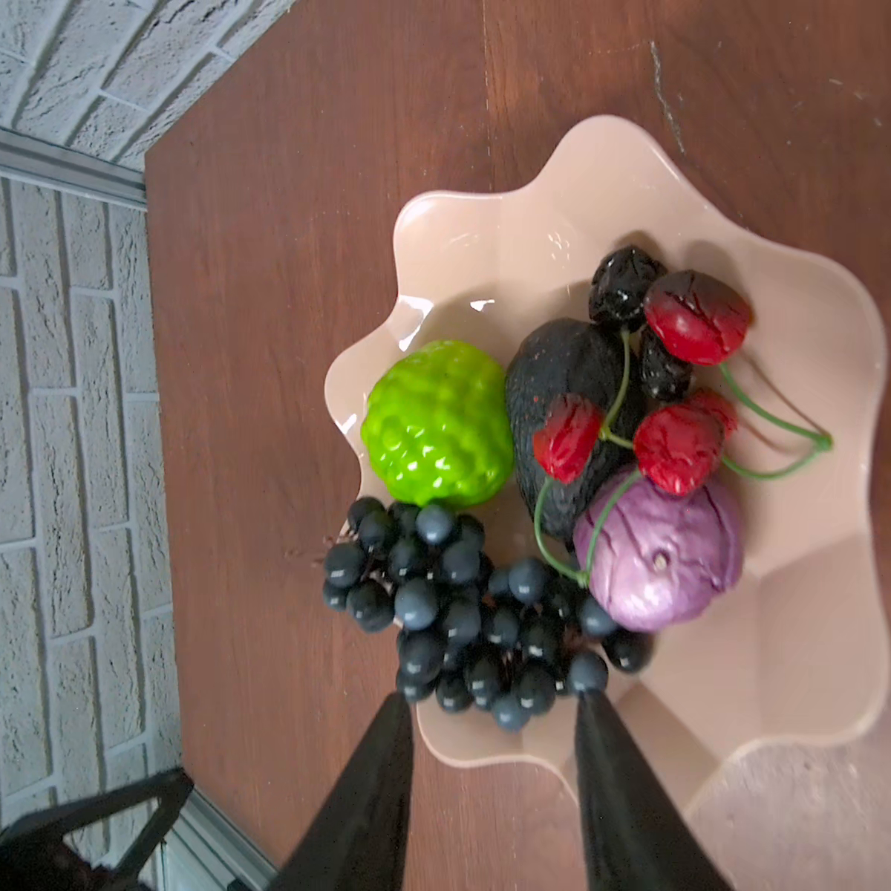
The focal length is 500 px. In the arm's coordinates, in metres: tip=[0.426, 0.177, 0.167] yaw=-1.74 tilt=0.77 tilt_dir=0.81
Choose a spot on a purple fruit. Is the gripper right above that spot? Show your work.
Purple fruit: pixel (667, 555)
Going straight down, the gripper lands at: (663, 580)
Error right in the picture: about 0.001 m
Error up in the picture: about 0.007 m
Picture right, in the arm's axes = (cos(yaw), sin(yaw)) = (cos(-1.74), sin(-1.74)) = (-0.168, -0.986)
Picture up, in the arm's axes = (-sin(yaw), cos(yaw)) = (0.986, -0.168)
Move = error right * picture right + error up * picture up = 0.001 * (-0.168, -0.986) + 0.007 * (0.986, -0.168) = (0.007, -0.002) m
New position = tip + move = (0.426, 0.177) + (0.007, -0.002) = (0.433, 0.175) m
Distance to move = sqrt(0.007^2 + (-0.002)^2) = 0.007 m
Lined up (within 0.02 m)? 0.007 < 0.02, so yes
